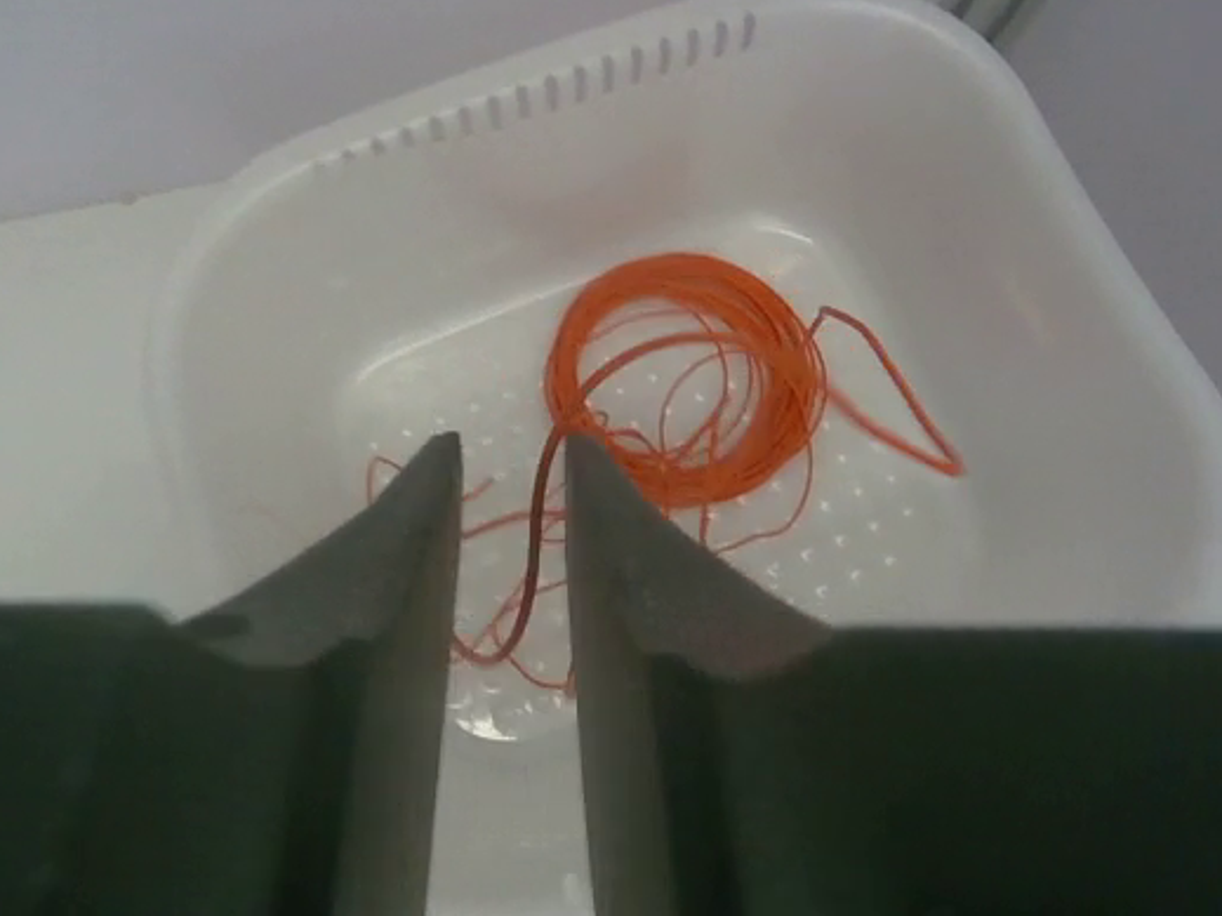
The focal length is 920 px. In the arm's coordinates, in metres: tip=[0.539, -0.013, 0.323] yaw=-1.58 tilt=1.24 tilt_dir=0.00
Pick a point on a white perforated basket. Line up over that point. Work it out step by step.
White perforated basket: pixel (822, 133)
Where the gripper would land: (540, 625)
Gap right in the picture ≈ 0.135 m
Gap up in the picture ≈ 0.212 m
Picture right, in the arm's axes = (cos(yaw), sin(yaw)) = (cos(-1.58), sin(-1.58)) = (-0.009, -1.000)
Picture up, in the arm's axes = (-sin(yaw), cos(yaw)) = (1.000, -0.009)
Move = gap right × picture right + gap up × picture up = 0.135 × (-0.009, -1.000) + 0.212 × (1.000, -0.009) = (0.211, -0.137) m
Target = tip + move = (0.539, -0.013) + (0.211, -0.137) = (0.750, -0.150) m
Length of the move = √(0.211² + (-0.137)²) = 0.252 m
Lined up before the move (within 0.02 m)? 0.252 ≥ 0.02, so no
